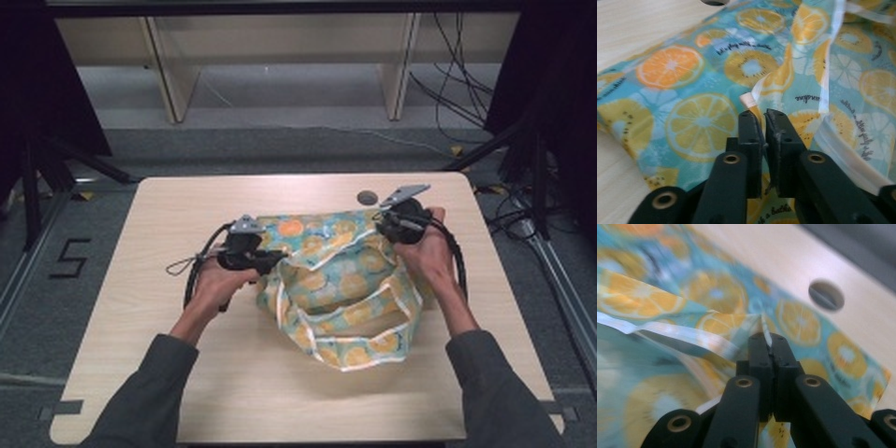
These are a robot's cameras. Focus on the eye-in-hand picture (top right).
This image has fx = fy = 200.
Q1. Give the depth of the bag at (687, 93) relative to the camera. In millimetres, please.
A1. 153

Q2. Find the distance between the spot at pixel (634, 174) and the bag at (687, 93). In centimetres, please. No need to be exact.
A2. 8

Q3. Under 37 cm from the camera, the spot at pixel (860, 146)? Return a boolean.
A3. true

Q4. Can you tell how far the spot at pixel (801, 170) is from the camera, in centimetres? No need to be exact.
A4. 7

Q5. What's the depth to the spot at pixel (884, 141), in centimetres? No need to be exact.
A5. 15

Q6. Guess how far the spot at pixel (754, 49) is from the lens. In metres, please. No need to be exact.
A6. 0.19

